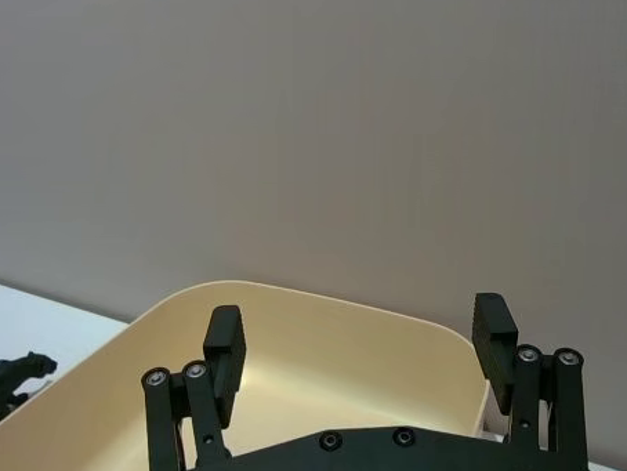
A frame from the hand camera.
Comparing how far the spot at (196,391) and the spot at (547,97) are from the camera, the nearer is the spot at (196,391).
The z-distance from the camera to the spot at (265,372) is 42.9 centimeters.
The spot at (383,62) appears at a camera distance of 30.0 centimeters.
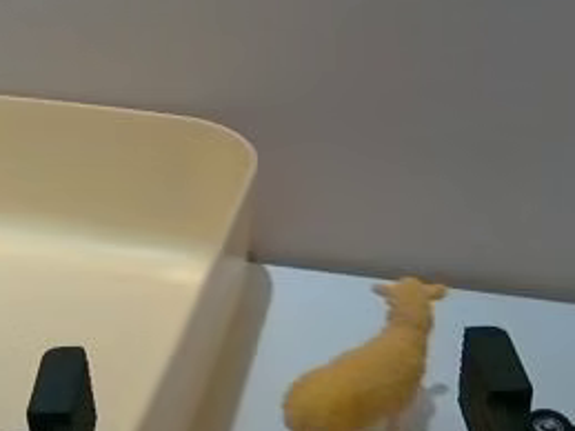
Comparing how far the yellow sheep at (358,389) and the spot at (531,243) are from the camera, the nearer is the yellow sheep at (358,389).
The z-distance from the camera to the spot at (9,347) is 40.4 centimeters.
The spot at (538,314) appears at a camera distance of 45.2 centimeters.
